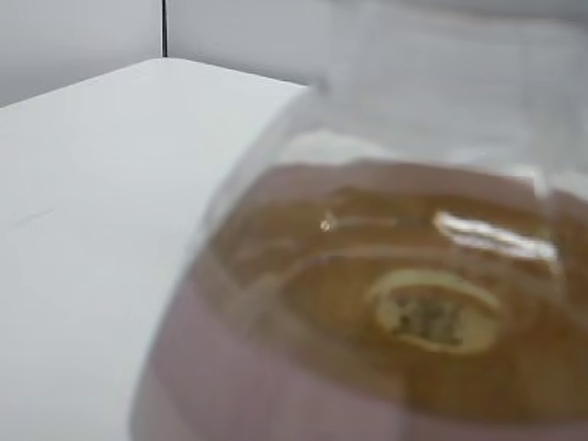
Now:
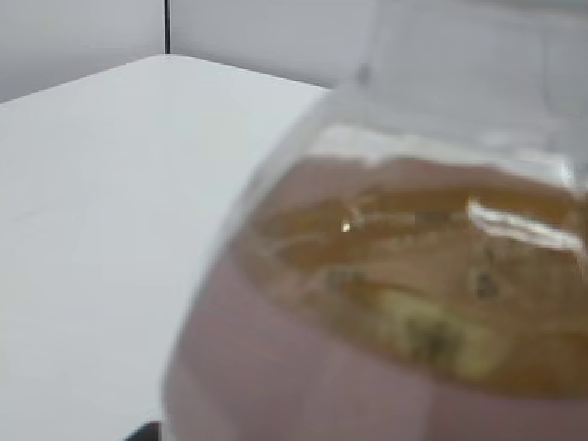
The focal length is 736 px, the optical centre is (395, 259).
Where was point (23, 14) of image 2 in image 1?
[20, 18]
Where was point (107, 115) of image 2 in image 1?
[105, 118]
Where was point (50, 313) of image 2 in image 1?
[50, 318]
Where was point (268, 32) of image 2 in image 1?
[265, 34]
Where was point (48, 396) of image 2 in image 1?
[50, 401]
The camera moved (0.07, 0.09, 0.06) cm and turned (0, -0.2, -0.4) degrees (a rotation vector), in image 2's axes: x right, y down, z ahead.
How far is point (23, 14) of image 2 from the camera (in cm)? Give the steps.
Same point in image 1: (20, 18)
Lens distortion: small
Without the rotation = (20, 18) rotated by (0, 0.2, 0.4) degrees = (25, 16)
Disparity in x = 25 − 23 = 2 px, too small to triangulate
Estimated depth ≈ 50.0 cm
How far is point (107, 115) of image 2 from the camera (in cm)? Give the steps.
Same point in image 1: (105, 118)
Lens distortion: small
Without the rotation = (105, 118) rotated by (0, 0.2, 0.4) degrees = (109, 116)
Disparity in x = 109 − 107 = 2 px, too small to triangulate
Estimated depth ≈ 44.3 cm
